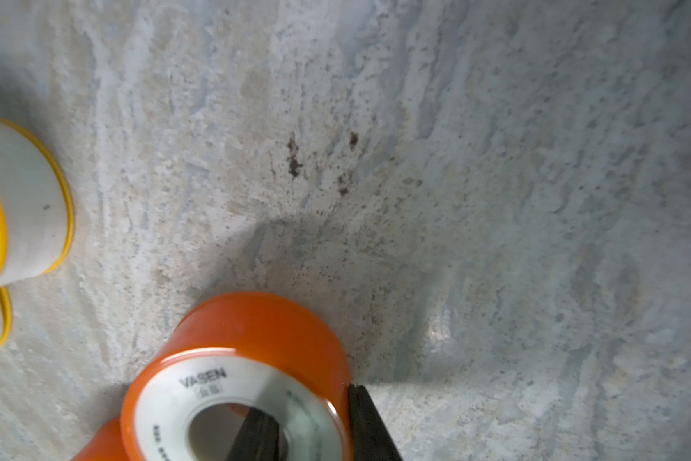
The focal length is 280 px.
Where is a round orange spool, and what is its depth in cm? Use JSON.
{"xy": [251, 350], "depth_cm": 6.9}
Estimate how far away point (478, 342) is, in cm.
9.1
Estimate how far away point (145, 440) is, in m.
0.077
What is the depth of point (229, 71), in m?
0.084
